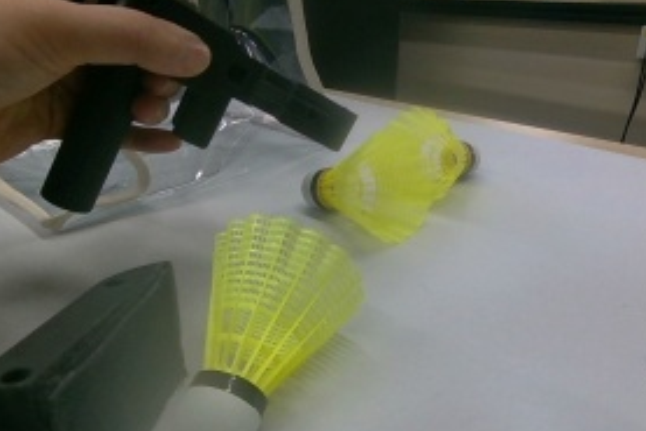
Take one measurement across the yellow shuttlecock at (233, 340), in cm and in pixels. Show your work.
Physical span ≈ 7.5 cm
Endpoints: (185, 402), (318, 234)
Span in the image = √((318 - 185)² + (402 - 234)²) = 214 px
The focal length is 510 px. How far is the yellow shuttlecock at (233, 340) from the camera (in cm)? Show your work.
Depth = focal length · physical span / span in the image = 510 · 7.5 / 214 = 17.9 cm
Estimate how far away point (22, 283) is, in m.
0.266
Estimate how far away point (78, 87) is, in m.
0.232
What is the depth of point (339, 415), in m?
0.184
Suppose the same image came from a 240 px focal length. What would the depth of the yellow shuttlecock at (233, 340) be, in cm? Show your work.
Depth = focal length · physical span / span in the image = 240 · 7.5 / 214 = 8.4 cm
